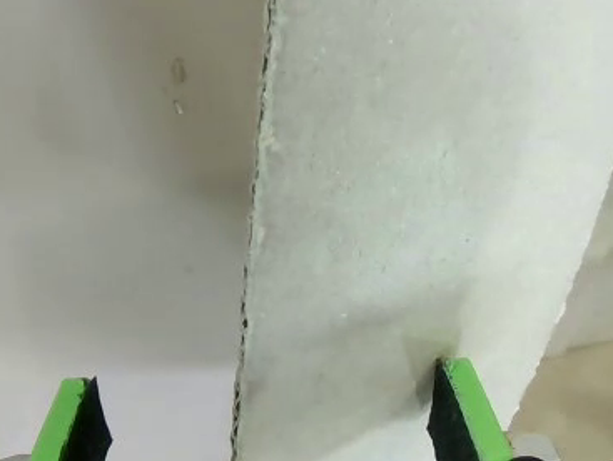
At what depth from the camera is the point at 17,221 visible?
0.238m

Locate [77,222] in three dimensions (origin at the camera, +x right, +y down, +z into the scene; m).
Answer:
(-0.097, -0.003, 0.245)

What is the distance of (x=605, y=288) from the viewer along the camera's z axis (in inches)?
13.56

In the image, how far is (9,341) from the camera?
268 millimetres

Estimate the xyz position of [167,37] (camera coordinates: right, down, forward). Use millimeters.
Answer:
(-51, -72, 215)

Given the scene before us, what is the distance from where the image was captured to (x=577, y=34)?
0.383 ft

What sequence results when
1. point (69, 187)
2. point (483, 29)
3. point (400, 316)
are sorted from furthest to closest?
point (69, 187) → point (400, 316) → point (483, 29)

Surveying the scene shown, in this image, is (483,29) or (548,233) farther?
(548,233)

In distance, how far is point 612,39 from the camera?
123mm

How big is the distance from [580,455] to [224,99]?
0.255m

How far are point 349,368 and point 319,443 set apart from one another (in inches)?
0.95

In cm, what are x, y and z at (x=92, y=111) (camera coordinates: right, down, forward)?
(-8.2, -4.6, 22.2)

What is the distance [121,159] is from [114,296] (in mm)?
69

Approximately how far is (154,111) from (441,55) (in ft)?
0.495

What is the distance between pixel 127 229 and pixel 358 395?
0.149 metres

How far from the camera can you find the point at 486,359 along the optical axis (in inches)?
6.18

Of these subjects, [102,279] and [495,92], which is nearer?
[495,92]

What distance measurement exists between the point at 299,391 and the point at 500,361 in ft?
0.208

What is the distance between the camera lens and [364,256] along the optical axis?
0.388ft

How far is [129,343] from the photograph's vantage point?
28.4 centimetres

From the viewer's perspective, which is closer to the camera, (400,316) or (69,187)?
(400,316)

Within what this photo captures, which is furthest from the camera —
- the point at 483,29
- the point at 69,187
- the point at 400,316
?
the point at 69,187

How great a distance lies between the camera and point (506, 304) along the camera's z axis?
0.149m
